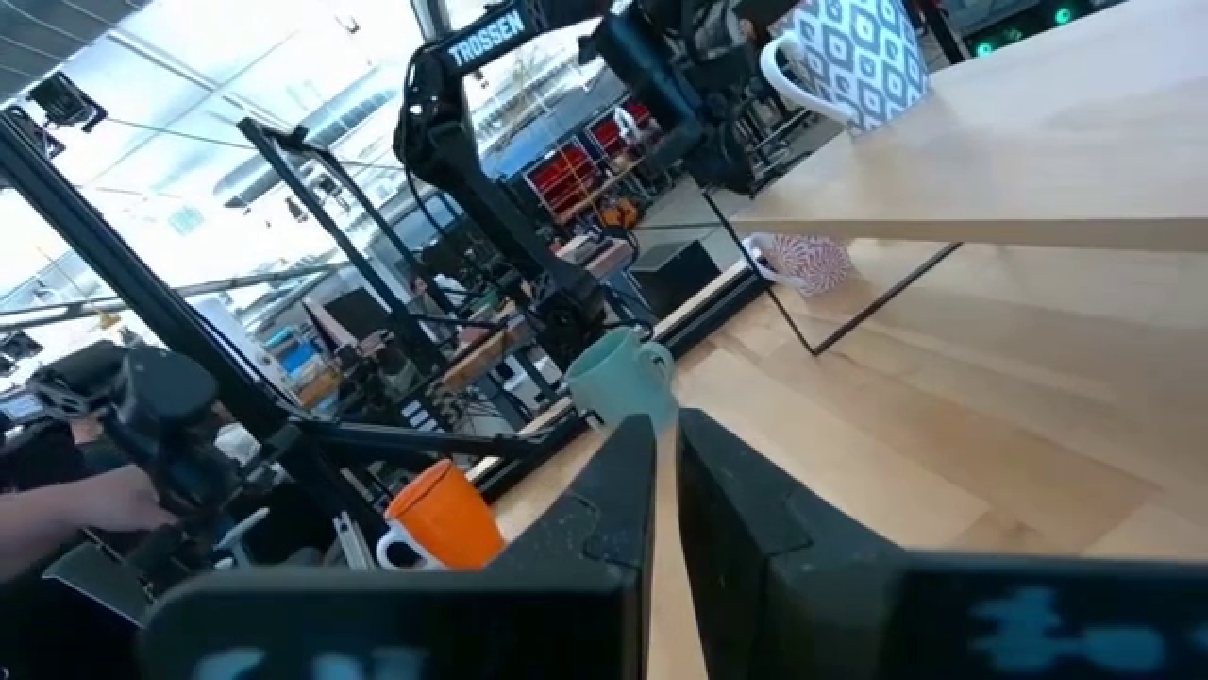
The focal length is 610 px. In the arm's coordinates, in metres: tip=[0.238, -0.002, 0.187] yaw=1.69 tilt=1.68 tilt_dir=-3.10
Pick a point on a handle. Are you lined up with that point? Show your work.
Handle: at (837, 112)
Going straight down, the gripper lands: below the image
Error right in the image ≈ 0.200 m
Error up in the image ≈ 0.390 m
Image right, in the arm's axes = (cos(yaw), sin(yaw)) = (cos(1.69), sin(1.69)) = (-0.119, 0.993)
Image up, in the arm's axes = (-sin(yaw), cos(yaw)) = (-0.993, -0.119)
Move = error right × image right + error up × image up = 0.200 × (-0.119, 0.993) + 0.390 × (-0.993, -0.119) = (-0.411, 0.152) m
Goal = tip + move = (0.238, -0.002) + (-0.411, 0.152) = (-0.173, 0.150) m
Length of the move = √((-0.411)² + 0.152²) = 0.438 m
Lined up (within 0.02 m)? 0.438 ≥ 0.02, so no
